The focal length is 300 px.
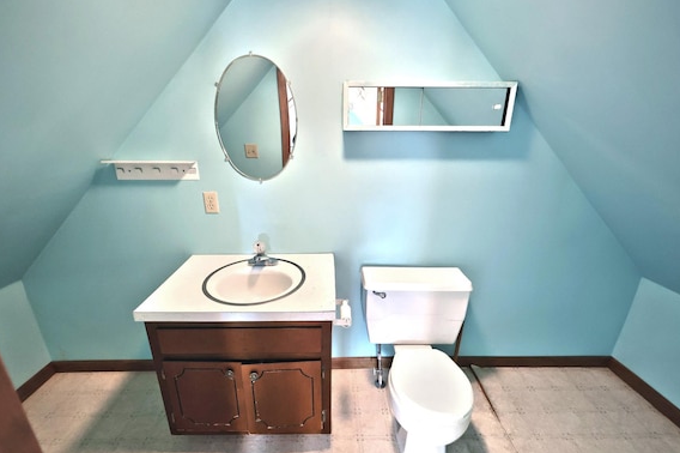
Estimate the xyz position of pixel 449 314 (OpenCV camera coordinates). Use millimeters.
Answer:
(563, 455, 1556)

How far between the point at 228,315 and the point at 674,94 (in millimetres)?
1583

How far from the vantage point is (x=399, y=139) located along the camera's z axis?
4.99ft

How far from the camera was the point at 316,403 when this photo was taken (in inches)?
53.0

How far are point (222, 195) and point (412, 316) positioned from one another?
1174mm

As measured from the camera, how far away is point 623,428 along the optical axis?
5.07ft

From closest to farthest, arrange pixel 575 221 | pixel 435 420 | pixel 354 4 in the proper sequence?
pixel 435 420
pixel 354 4
pixel 575 221

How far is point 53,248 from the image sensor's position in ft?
5.29

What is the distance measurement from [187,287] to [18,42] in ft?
3.08

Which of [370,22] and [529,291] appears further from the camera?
[529,291]

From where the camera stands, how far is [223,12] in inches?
53.5

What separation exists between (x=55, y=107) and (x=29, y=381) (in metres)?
1.66

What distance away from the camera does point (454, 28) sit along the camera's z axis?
4.62ft

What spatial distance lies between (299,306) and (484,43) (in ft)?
4.61

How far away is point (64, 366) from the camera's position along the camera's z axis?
6.05 feet

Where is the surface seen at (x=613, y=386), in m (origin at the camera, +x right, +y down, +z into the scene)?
(1.62, 0.95, 1.79)

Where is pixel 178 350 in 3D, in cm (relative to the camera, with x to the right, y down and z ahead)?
(-66, 51, 123)

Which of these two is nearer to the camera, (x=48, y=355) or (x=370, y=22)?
(x=370, y=22)

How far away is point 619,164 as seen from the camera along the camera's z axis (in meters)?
1.23

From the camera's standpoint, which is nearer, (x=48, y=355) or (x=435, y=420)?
(x=435, y=420)

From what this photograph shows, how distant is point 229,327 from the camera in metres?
1.21

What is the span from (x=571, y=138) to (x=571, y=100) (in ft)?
0.75

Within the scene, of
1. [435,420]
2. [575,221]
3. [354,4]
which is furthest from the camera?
[575,221]
